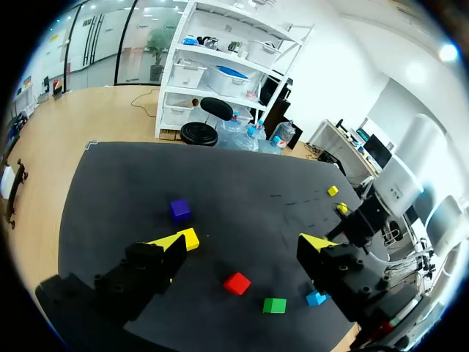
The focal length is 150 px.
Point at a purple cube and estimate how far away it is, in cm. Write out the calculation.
Pixel: (181, 210)
Edge pixels: (180, 199), (180, 221)
Apparent span = 221 − 199 = 22 px
Actual span ≈ 3.9 cm
Distance from the camera = focal length × actual span ÷ apparent span = 150 × 3.9 ÷ 22 = 26.6 cm
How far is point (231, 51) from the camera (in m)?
1.09
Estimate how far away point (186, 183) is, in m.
0.33
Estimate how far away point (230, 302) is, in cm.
20.3
